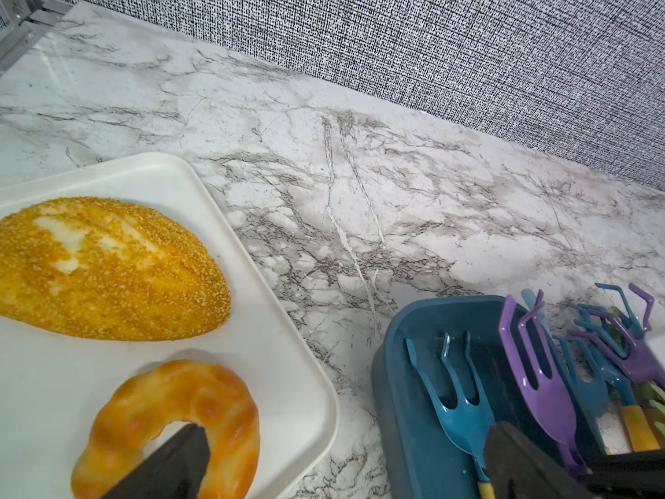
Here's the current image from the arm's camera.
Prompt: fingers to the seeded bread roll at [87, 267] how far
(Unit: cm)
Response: 19.2 centimetres

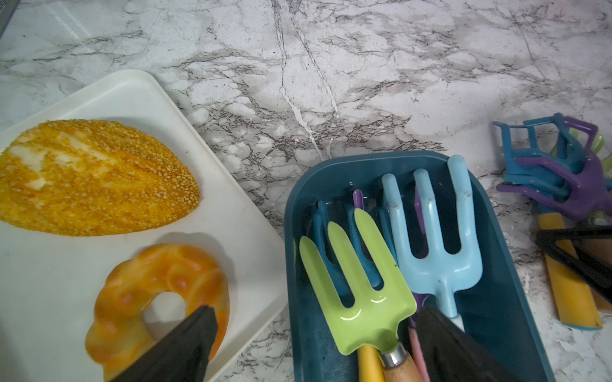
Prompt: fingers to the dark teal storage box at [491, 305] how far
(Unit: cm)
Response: 15.6 centimetres

